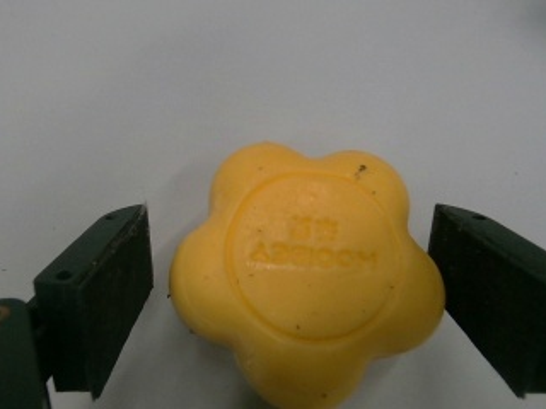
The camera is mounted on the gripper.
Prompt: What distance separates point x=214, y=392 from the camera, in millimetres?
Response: 101

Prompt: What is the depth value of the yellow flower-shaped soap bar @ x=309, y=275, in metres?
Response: 0.080

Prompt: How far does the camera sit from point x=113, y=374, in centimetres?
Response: 10.0

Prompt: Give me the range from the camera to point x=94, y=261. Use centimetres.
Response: 6.6

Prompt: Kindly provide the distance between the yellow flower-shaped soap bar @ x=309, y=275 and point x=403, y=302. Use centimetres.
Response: 2.1

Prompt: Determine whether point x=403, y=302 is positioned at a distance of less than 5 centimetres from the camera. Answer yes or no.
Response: No

